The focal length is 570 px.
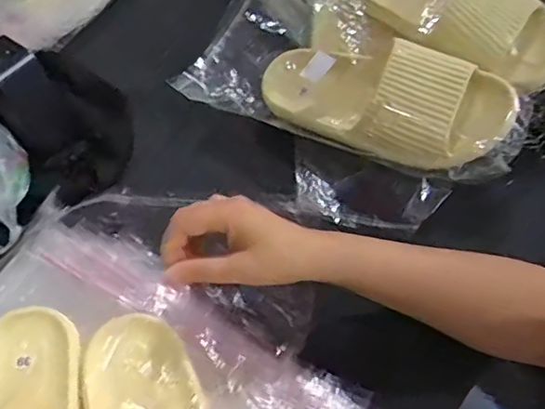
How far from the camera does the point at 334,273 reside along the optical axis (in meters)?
0.427

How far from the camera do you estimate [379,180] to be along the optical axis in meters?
0.550

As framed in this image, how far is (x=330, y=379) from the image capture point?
451mm

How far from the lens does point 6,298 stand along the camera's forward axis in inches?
18.74

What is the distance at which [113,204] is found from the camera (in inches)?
20.43

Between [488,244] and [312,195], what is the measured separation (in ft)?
0.603

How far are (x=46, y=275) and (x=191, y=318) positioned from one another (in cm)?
13.0

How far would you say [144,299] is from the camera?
19.27 inches

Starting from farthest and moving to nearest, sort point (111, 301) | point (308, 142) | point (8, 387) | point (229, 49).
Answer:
point (229, 49) → point (308, 142) → point (111, 301) → point (8, 387)

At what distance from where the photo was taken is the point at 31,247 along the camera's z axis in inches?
19.94

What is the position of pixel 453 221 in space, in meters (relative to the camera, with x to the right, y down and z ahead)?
(0.177, 0.017, 0.558)

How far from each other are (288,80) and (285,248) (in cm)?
22.2

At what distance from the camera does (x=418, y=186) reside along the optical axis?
543mm

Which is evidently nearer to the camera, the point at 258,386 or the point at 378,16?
the point at 258,386

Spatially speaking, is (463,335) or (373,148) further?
(373,148)

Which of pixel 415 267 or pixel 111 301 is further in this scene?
pixel 111 301

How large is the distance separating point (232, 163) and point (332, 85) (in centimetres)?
12.8

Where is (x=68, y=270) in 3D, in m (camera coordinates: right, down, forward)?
(-0.175, 0.056, 0.490)

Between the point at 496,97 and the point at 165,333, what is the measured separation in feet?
1.212

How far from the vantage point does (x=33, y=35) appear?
73.1 cm

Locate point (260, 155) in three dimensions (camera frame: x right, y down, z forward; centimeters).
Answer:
(-1.2, -5.0, 58.3)

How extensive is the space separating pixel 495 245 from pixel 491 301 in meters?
0.153

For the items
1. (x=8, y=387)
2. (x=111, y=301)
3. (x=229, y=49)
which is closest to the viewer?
(x=8, y=387)
